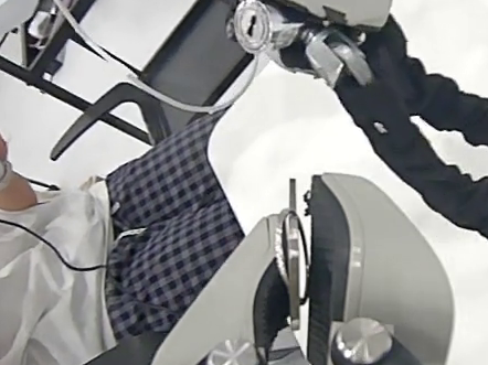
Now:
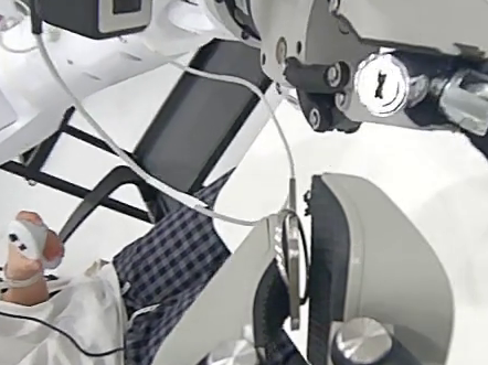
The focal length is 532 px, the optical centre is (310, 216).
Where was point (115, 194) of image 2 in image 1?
[116, 111]
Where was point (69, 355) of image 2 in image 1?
[51, 266]
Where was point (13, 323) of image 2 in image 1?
out of view
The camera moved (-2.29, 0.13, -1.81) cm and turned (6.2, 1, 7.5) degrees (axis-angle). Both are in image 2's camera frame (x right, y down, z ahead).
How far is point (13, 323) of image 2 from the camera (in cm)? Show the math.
Match in image 1: out of view, so can't triangulate
Depth ~ 83.4 cm
